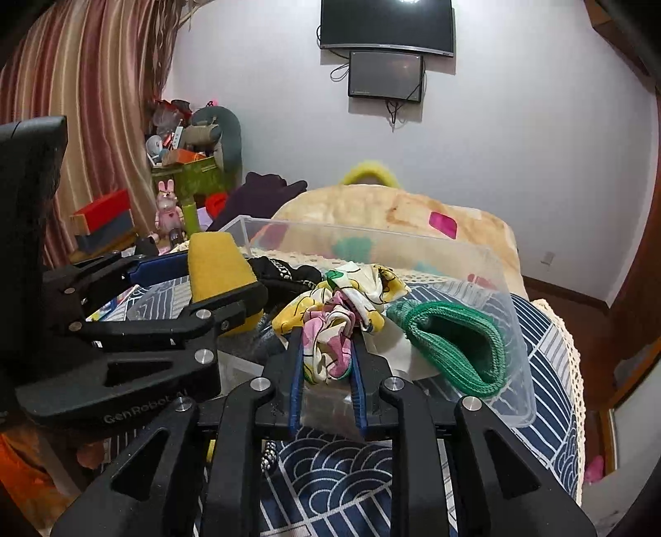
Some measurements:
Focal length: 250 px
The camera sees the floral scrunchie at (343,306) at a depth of 124 millimetres.
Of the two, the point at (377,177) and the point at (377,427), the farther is the point at (377,177).
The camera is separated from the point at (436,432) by 62 millimetres.
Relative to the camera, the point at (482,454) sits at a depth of 43 millimetres.
